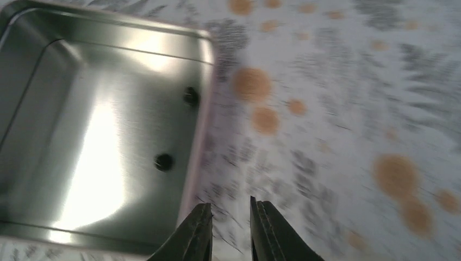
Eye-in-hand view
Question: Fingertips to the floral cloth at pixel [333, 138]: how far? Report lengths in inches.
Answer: Close to 7.0 inches.

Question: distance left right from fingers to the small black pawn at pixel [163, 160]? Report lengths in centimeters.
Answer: My estimate is 6.6 centimeters to the left.

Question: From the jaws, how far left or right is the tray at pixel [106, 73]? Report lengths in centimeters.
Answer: Close to 13.6 centimeters to the left.

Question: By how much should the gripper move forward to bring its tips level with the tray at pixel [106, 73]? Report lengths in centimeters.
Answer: Around 16.7 centimeters to go.

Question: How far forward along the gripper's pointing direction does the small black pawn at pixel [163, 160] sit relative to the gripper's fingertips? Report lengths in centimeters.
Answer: 10.8 centimeters along the approach axis.

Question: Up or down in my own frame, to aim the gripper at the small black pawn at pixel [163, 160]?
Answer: Go down.

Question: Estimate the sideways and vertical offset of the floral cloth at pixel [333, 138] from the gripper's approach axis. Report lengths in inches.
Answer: It's 3.9 inches to the right and 1.4 inches down.

